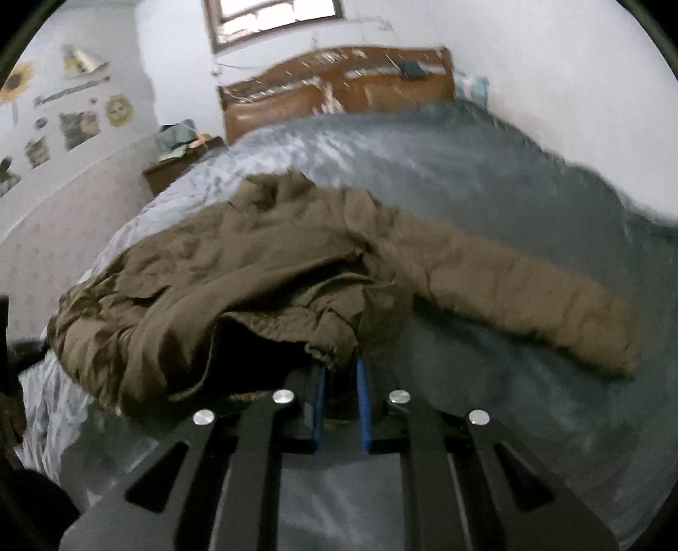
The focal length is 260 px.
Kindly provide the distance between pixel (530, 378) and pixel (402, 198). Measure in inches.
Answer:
16.9 inches
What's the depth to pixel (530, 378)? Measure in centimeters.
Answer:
20.2 centimeters
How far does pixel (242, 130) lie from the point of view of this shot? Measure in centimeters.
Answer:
164.7 centimeters
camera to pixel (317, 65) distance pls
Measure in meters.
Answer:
1.413 meters
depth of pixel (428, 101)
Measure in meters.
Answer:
1.374 meters
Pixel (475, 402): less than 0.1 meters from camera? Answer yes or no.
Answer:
no
